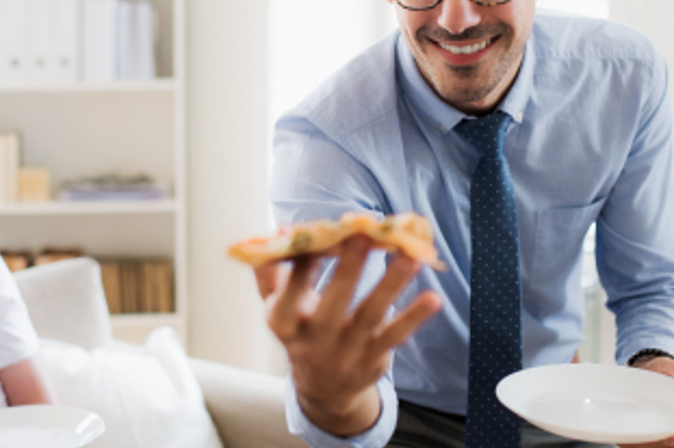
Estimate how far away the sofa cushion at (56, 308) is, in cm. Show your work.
Opposite edges: (68, 259), (87, 349)
True span ~ 20.9 cm
Span in the image = sqrt((87 - 68)**2 + (349 - 259)**2) = 92 px
Focal length ~ 950 px
Depth = focal length * true span / span in the image = 950 * 20.9 / 92 = 215.8 cm
